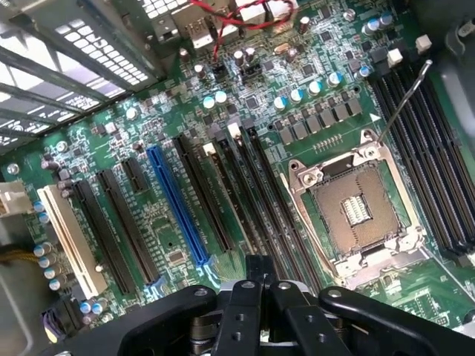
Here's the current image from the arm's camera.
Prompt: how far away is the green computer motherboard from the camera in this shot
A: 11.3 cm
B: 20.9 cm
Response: B

